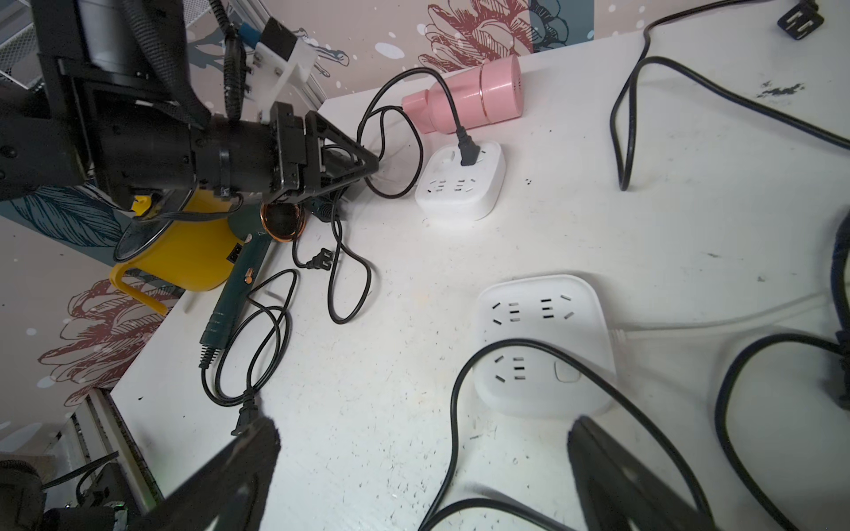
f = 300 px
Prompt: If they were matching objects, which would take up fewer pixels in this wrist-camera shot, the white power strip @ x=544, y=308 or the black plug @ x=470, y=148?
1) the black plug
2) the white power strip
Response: 1

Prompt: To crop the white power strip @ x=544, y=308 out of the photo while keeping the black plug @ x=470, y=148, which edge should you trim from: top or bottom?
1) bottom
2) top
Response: 1

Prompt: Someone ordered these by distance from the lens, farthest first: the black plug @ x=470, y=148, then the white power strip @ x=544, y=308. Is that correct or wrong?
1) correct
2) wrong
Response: 1

